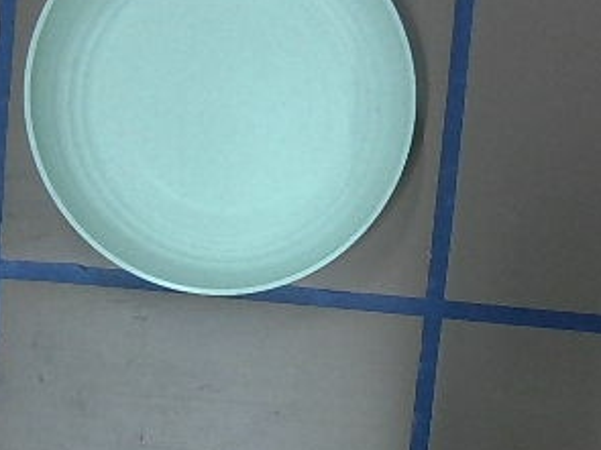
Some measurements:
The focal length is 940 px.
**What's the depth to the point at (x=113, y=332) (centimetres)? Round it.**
52 cm

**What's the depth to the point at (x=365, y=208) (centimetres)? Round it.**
49 cm

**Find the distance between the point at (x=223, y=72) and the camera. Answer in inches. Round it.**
20 in

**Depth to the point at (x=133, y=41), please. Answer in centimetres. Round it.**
52 cm

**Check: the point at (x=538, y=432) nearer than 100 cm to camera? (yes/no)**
yes

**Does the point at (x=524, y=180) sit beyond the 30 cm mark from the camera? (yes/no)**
yes

